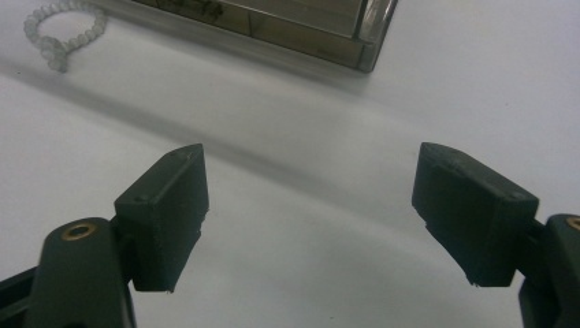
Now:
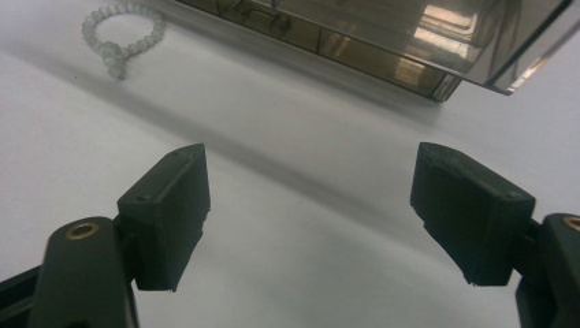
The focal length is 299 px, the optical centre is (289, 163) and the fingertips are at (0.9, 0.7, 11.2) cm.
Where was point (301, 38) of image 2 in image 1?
[233, 23]
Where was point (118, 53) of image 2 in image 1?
[58, 48]
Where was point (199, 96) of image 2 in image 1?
[138, 83]
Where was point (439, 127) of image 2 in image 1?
[368, 96]
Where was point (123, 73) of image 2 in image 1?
[65, 67]
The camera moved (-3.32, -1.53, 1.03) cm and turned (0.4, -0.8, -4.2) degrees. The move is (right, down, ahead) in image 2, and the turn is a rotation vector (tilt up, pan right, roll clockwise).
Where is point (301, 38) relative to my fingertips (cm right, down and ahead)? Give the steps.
Match in image 1: (233, 23)
Lens distortion: small
Corrected for the turn = (233, 23) rotated by (-0.4, 0.8, 4.2) degrees = (248, 22)
Parallax in x = 248 - 301 = -53 px
Pixels from centre = 248 - 289 = -41 px
Depth = (focal length * move right - pixels from centre * move ahead) / parallax = (299 * (-3.32) - (-41) * 1.03) / (-53) = (-992.68 - (-42.23)) / (-53) = -950.45 / (-53) = 17.9 cm
Right of the camera = (x - centre x) * depth / focal length = (301 - 289) * 17.9 / 299 = 0.7 cm
Down from the camera = (y - centre y) * depth / focal length = (38 - 163) * 17.9 / 299 = -7.5 cm
Offset = (right, down, depth) - fingertips = (0.7, -7.5, 17.9) - (0.9, 0.7, 11.2) = (-0.2, -8.2, 6.7) cm
If I closed now, would that point be between the fingertips? no
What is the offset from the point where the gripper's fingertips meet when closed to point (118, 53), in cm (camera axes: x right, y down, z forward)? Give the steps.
Match in image 1: (58, 48)
Lens distortion: small
Corrected for the turn = (58, 48) rotated by (-0.4, 0.8, 4.2) degrees = (74, 35)
Parallax in x = 74 - 118 = -44 px
Pixels from centre = 74 - 289 = -215 px
Depth = (focal length * move right - pixels from centre * move ahead) / parallax = (299 * (-3.32) - (-215) * 1.03) / (-44) = (-992.68 - (-221.45)) / (-44) = -771.23 / (-44) = 17.5 cm
Right of the camera = (x - centre x) * depth / focal length = (118 - 289) * 17.5 / 299 = -10.0 cm
Down from the camera = (y - centre y) * depth / focal length = (53 - 163) * 17.5 / 299 = -6.4 cm
Offset = (right, down, depth) - fingertips = (-10.0, -6.4, 17.5) - (0.9, 0.7, 11.2) = (-10.9, -7.1, 6.3) cm
If I closed now, would that point be between the fingertips? no
